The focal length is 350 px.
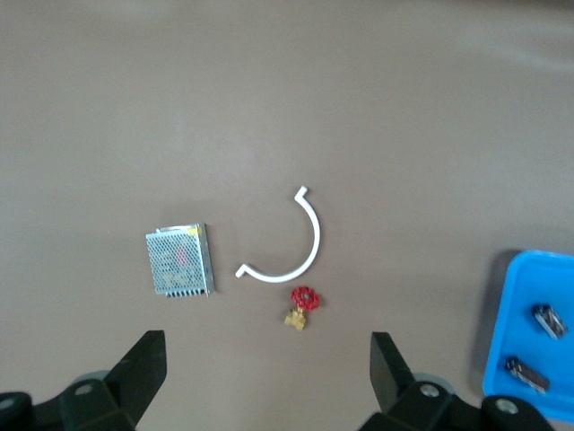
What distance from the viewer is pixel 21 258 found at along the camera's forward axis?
27.66 inches

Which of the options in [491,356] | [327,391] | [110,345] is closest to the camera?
[491,356]

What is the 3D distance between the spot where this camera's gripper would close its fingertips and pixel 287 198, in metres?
0.462

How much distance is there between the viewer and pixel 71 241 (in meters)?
0.684

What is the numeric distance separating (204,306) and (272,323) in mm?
134

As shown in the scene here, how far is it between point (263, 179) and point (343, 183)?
0.466ft

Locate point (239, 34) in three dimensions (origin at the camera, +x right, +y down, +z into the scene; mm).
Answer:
(-87, -322, 603)

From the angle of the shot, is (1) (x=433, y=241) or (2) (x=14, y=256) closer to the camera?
(1) (x=433, y=241)

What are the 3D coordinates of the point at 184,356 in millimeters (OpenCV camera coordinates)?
(-205, 267, 672)

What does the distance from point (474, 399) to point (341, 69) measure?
61.2 cm

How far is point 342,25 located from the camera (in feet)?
1.895

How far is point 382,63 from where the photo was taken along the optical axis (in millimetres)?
573

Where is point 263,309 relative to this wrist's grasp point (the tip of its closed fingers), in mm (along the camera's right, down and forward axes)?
(-39, 103, 476)

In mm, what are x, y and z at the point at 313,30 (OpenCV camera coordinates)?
(40, -319, 585)

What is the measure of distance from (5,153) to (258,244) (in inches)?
21.33

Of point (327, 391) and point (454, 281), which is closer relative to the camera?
point (454, 281)

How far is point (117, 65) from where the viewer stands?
638mm

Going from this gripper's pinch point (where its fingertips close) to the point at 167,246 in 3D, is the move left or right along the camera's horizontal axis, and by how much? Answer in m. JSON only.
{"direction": "left", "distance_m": 0.209}

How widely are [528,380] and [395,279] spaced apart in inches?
10.00

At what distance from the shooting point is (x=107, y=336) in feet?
2.269

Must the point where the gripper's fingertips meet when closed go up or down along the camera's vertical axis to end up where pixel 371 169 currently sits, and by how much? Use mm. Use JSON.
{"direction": "up", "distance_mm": 147}

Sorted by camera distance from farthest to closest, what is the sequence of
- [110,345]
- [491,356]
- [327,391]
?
[110,345]
[327,391]
[491,356]

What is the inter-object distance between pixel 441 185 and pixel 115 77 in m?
0.617

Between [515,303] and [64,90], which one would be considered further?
[64,90]

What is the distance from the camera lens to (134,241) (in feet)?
2.182

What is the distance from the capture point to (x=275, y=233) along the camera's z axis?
624 mm

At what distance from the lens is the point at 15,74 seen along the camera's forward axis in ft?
2.193
